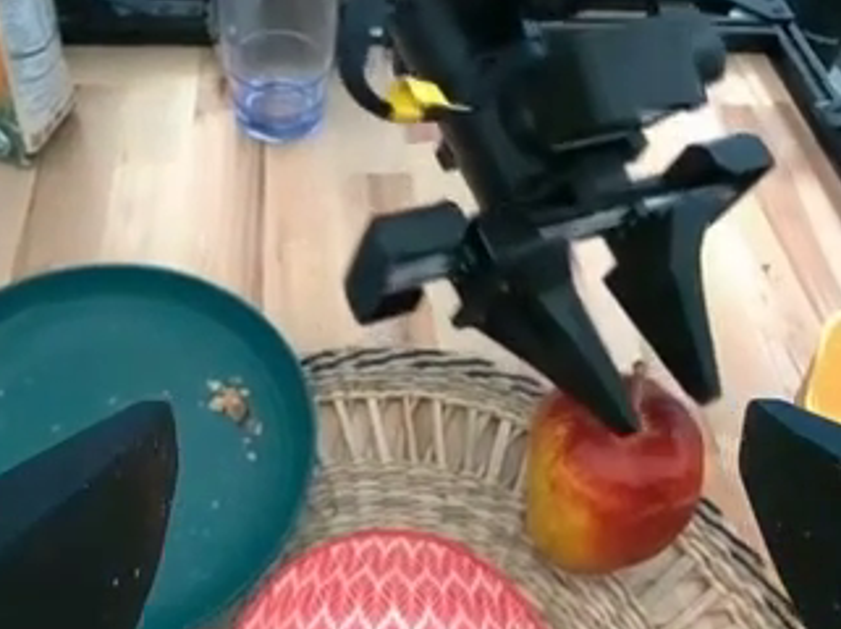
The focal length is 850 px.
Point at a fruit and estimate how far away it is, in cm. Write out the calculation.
Location: (614, 486)
Edges: (527, 469), (703, 469)
Apparent span = 703 − 527 = 176 px
Real span ≈ 6.9 cm
Distance from the camera = focal length × real span / apparent span = 850 × 6.9 / 176 = 33.3 cm
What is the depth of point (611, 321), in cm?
47.2
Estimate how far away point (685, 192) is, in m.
0.332
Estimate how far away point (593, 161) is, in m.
0.320
